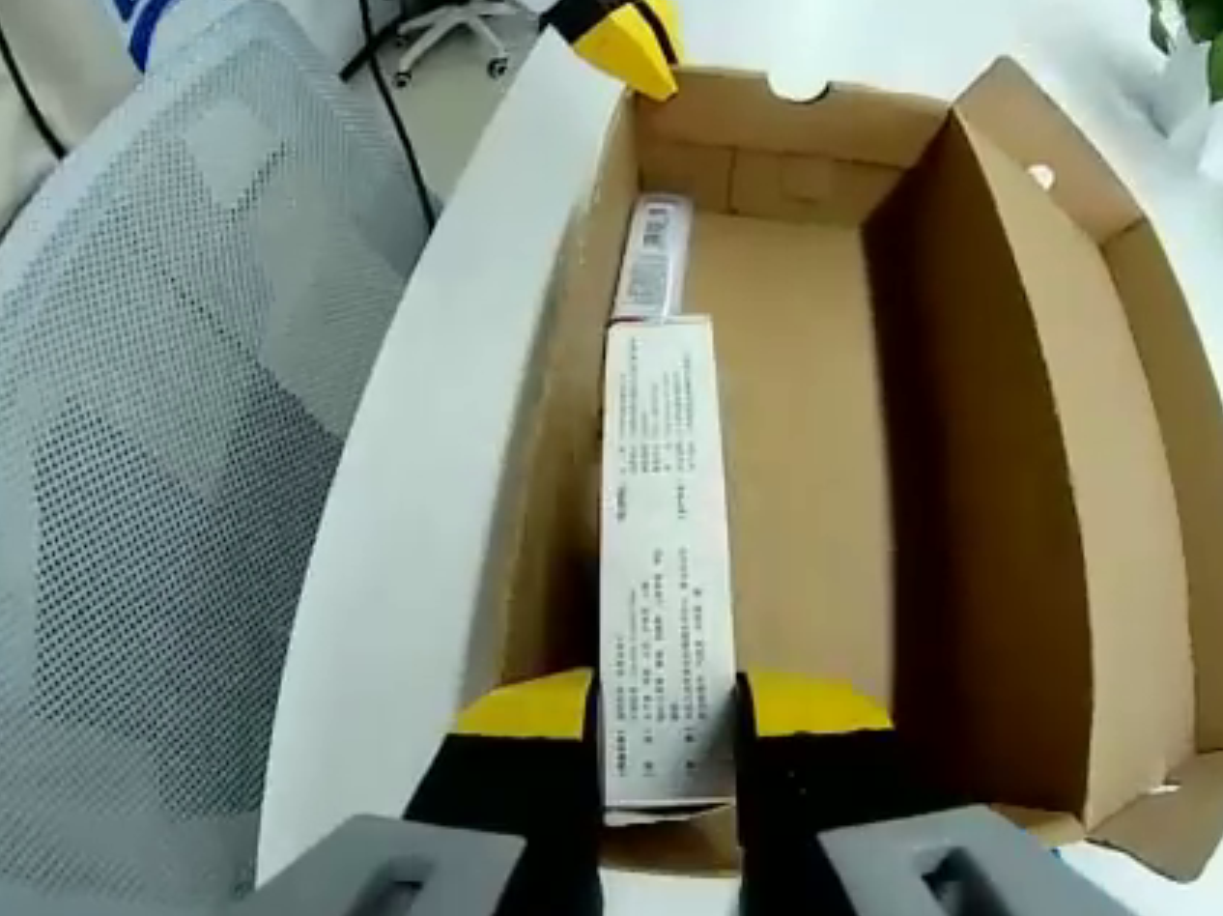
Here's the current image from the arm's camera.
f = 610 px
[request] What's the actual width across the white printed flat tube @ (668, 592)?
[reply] 27 mm.
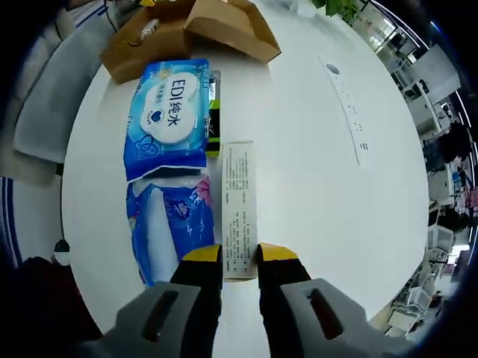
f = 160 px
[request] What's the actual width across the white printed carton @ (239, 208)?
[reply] 26 mm.
